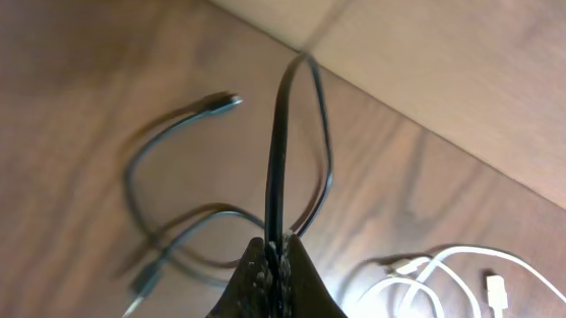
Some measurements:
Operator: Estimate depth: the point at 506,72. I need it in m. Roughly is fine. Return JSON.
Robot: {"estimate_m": 0.18}
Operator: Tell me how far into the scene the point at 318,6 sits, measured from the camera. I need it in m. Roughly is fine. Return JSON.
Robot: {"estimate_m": 0.21}
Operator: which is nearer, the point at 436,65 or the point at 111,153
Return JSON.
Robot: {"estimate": "point at 436,65"}
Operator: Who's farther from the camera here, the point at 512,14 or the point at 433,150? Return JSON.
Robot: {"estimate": "point at 433,150"}
